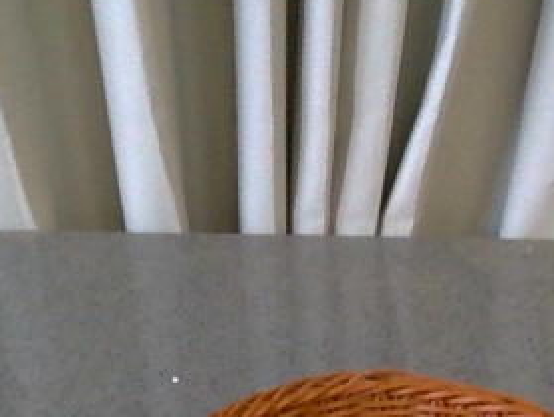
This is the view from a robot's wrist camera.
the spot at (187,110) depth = 650 mm
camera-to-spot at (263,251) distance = 646 mm
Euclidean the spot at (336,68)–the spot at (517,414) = 311 mm
